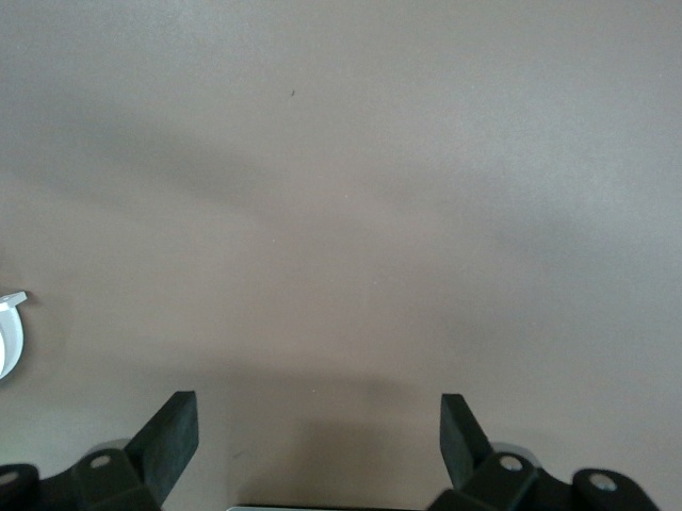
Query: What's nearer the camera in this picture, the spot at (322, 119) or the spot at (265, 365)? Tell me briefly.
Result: The spot at (322, 119), I think.
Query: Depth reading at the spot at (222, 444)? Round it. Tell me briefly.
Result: About 18 inches from the camera.
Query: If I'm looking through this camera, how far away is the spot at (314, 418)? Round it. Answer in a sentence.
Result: The spot at (314, 418) sits about 17 inches away.
